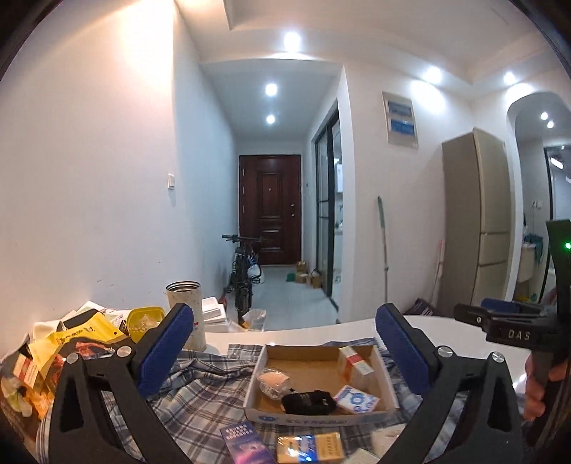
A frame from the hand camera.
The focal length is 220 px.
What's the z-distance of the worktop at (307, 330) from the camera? 583 millimeters.
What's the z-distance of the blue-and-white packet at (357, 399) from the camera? 280 millimeters.
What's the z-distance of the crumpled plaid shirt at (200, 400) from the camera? 297 millimeters.
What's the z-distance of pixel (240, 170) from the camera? 4072 millimeters.
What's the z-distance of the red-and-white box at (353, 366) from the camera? 333 millimeters.
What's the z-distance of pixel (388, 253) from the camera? 1608 millimeters.
